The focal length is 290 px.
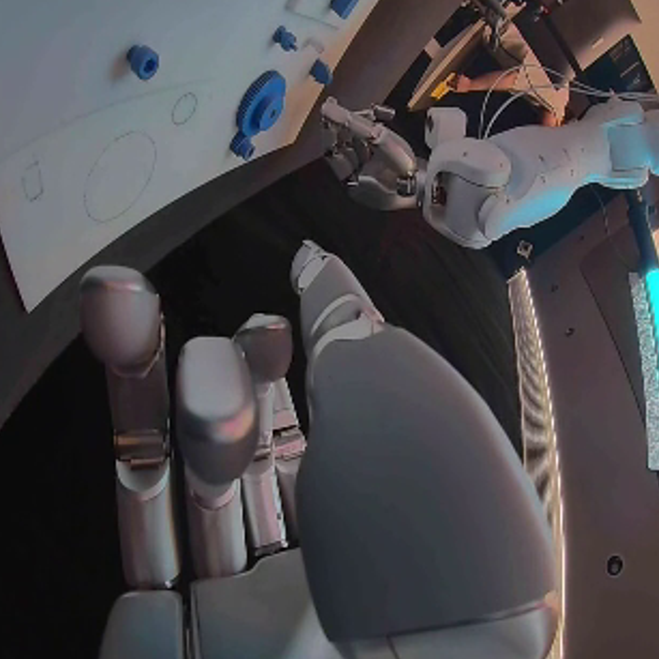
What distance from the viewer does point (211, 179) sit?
310 millimetres

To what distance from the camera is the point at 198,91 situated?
18.3cm

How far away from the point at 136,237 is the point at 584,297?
2.489 m

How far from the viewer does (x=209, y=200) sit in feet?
1.117

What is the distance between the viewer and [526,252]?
2.305 meters

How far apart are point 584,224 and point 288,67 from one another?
3.040 metres

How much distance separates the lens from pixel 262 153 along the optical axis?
1.193 feet

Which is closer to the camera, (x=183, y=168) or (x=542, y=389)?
(x=183, y=168)

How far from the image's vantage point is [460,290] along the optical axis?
1.700 m

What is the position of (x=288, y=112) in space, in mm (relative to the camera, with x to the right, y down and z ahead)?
(-53, -225, 338)

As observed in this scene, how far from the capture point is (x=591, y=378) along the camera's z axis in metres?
1.276

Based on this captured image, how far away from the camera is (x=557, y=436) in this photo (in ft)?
4.181

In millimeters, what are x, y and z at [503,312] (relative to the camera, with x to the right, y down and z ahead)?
(1374, -141, 2049)

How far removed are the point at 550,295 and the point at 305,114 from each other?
7.912 ft

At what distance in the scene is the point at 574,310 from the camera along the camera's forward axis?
167.2 cm

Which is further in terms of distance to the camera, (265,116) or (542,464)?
(542,464)

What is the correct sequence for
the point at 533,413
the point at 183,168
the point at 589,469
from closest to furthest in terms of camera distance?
the point at 183,168, the point at 589,469, the point at 533,413

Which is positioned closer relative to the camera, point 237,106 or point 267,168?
point 237,106

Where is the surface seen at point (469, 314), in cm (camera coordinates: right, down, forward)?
(85.8, -9.0, 166.2)

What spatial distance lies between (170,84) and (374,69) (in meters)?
0.445

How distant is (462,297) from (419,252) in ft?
1.279

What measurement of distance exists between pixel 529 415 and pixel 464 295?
74.1cm

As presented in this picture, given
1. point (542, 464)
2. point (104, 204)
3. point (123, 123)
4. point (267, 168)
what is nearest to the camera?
point (123, 123)
